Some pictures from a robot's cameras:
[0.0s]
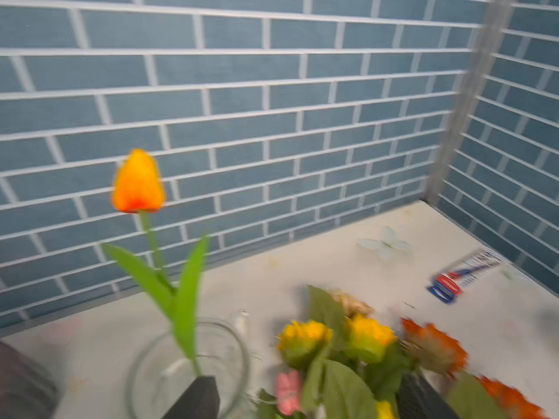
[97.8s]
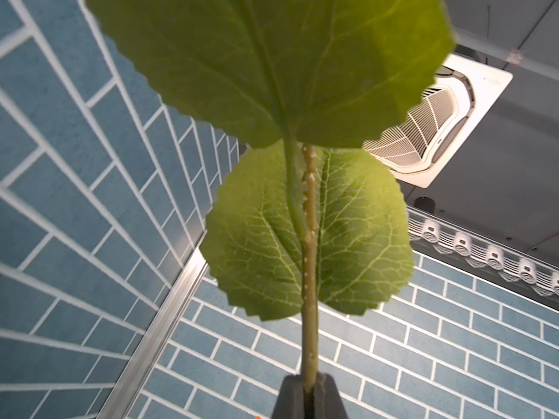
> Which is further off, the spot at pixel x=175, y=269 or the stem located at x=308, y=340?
spot at pixel x=175, y=269
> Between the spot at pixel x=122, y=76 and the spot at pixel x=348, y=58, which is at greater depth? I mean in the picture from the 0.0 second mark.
spot at pixel x=348, y=58
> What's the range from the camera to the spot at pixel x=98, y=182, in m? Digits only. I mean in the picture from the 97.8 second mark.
0.31
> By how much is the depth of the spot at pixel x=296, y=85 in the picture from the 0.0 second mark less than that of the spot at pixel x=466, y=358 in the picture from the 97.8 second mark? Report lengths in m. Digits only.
0.08
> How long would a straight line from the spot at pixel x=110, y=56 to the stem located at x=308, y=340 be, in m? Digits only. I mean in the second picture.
0.29
